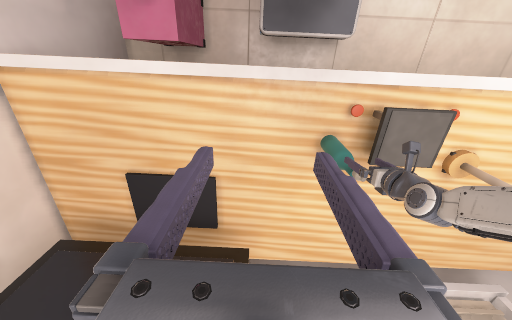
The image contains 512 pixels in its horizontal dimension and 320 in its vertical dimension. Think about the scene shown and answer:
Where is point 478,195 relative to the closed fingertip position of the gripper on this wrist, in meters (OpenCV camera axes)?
(0.303, 0.050, 0.122)

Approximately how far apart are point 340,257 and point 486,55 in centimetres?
170.9

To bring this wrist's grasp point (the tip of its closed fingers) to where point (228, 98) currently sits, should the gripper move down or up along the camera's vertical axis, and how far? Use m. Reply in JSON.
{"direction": "up", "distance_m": 0.221}

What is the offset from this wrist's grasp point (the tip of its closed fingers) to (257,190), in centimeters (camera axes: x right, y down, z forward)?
(0.0, 13.6, 75.5)

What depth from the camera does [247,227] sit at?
1017 mm

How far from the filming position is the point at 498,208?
266mm

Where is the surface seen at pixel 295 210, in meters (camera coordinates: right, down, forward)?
(0.183, 0.234, 0.967)

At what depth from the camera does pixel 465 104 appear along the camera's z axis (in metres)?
0.746

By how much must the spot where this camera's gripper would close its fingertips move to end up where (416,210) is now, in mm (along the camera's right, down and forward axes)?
(272, 88, 194)

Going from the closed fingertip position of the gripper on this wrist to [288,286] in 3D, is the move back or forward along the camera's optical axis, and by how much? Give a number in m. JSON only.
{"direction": "back", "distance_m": 0.114}

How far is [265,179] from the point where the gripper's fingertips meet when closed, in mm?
735

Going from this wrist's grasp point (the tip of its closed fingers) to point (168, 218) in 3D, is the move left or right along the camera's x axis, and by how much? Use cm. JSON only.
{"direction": "left", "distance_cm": 4.4}

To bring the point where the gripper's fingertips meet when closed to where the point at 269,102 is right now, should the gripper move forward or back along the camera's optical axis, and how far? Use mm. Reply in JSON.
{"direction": "forward", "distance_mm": 588}

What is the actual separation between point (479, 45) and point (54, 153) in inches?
99.09

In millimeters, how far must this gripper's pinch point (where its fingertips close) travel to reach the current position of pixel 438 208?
344

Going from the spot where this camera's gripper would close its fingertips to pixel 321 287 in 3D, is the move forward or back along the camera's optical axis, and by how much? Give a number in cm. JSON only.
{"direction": "back", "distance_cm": 11.4}

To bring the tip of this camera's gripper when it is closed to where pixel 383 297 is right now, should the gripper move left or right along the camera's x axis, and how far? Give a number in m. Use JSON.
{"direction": "right", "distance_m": 0.026}

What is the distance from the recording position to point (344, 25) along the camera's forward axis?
118.7 cm

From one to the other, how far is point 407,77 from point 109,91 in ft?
3.397

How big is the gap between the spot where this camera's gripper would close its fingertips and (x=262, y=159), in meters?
0.689
